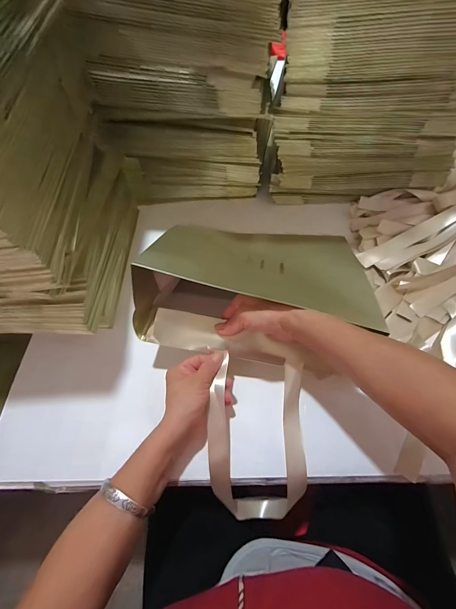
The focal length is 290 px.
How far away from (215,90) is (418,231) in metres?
0.400

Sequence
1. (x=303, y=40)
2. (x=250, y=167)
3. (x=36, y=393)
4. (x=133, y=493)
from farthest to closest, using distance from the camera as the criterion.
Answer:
(x=250, y=167) → (x=36, y=393) → (x=303, y=40) → (x=133, y=493)

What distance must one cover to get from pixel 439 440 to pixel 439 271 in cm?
32.7

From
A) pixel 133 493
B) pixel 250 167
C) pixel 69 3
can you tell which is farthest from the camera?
pixel 250 167

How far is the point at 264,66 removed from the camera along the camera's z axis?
407mm

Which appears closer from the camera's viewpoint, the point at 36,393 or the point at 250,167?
the point at 36,393

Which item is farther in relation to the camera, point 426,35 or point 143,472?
point 426,35

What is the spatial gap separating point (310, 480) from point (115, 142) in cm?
61.9

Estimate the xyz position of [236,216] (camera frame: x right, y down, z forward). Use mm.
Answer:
(19, -198, 664)

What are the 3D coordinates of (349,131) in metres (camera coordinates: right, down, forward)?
(0.209, -0.298, 0.509)

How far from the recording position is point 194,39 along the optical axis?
0.396 meters

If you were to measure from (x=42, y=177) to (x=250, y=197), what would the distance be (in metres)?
0.434

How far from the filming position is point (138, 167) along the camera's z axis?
1.962 feet

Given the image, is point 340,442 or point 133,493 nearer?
point 133,493

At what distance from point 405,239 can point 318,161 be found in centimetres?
21.3

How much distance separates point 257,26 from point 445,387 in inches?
18.46

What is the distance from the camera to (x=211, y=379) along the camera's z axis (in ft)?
1.248

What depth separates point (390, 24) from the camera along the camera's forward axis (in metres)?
0.381

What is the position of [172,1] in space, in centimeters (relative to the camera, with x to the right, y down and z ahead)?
(-6.9, -38.1, 37.0)

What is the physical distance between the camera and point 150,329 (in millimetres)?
400

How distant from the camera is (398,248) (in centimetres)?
50.7

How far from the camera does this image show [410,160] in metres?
0.528

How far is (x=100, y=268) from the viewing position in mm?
454
